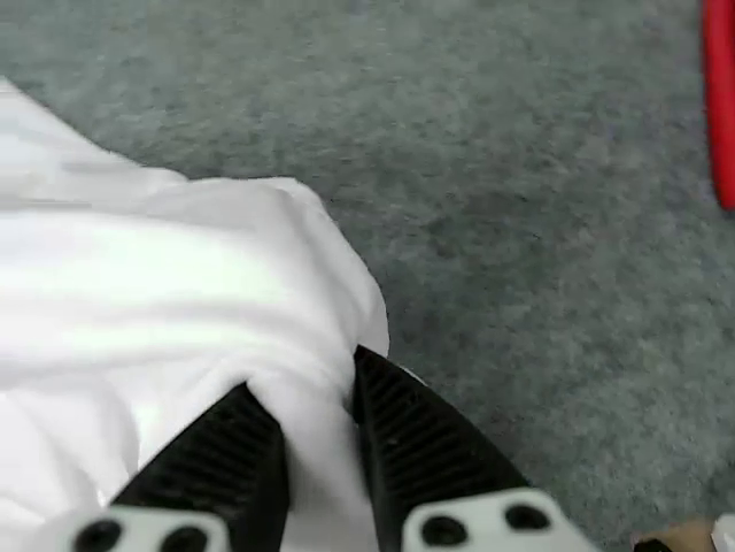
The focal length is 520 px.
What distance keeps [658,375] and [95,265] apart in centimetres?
28.6

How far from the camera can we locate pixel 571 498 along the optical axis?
0.920 feet

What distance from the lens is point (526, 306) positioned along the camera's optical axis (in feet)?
0.981

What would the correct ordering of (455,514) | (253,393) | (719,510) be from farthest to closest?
(719,510), (253,393), (455,514)

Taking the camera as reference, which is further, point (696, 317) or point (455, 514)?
point (696, 317)

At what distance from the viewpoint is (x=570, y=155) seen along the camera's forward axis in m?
0.312

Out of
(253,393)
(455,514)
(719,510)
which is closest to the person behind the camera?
(455,514)

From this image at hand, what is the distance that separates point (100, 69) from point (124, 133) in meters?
0.047

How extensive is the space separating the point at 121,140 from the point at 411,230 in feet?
0.605

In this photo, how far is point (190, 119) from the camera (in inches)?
12.67

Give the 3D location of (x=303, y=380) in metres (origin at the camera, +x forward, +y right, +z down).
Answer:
(0.118, -0.011, 0.025)

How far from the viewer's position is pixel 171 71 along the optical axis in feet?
1.073

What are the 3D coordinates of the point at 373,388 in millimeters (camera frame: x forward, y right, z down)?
(112, 4, 25)

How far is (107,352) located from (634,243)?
0.922ft

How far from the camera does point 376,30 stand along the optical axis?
0.330 m

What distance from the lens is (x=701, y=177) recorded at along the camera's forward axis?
12.17 inches

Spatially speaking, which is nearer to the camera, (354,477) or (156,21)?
(354,477)

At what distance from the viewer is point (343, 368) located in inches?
4.91

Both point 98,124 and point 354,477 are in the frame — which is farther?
point 98,124

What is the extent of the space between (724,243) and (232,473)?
1.055ft

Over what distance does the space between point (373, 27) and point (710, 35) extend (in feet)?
0.658

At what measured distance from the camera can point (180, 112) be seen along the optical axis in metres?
0.323

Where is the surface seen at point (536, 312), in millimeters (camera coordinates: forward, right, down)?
(298, 104, 24)
